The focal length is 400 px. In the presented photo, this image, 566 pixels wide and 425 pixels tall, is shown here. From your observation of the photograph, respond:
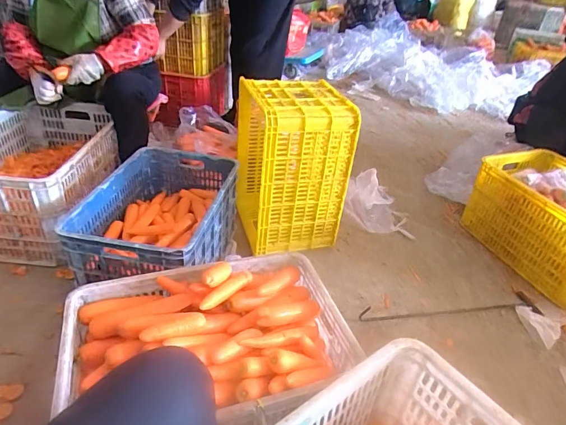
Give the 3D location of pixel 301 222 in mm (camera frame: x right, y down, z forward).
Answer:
(62, 33, 1349)

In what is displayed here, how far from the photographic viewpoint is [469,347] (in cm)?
114.7

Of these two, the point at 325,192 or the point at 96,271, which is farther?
the point at 325,192

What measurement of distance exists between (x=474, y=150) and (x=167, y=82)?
153.9 centimetres

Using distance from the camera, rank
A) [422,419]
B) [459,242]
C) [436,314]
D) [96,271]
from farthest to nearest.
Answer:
1. [459,242]
2. [436,314]
3. [96,271]
4. [422,419]

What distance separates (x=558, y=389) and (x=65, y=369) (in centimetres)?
117.7

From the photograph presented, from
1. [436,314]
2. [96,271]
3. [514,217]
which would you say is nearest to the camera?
[96,271]

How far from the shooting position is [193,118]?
155.1 cm

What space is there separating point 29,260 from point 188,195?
52.6 cm

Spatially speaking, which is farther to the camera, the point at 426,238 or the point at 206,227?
the point at 426,238

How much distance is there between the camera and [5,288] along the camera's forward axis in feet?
3.840

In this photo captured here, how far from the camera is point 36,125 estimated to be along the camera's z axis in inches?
63.41

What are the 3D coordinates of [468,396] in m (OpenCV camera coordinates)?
(0.310, 0.307, 0.666)

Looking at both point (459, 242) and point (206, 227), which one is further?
point (459, 242)

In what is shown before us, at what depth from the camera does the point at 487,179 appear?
155.3cm

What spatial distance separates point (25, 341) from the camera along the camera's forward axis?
1.024m

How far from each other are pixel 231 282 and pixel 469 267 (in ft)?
3.290

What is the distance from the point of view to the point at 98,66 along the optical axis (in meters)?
1.384

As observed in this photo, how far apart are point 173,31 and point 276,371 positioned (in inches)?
69.85

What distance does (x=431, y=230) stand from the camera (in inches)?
64.25

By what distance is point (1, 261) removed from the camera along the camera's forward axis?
125.2 centimetres

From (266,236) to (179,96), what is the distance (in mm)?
1176

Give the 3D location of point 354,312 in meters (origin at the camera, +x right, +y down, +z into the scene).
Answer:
(0.216, 0.303, 1.205)
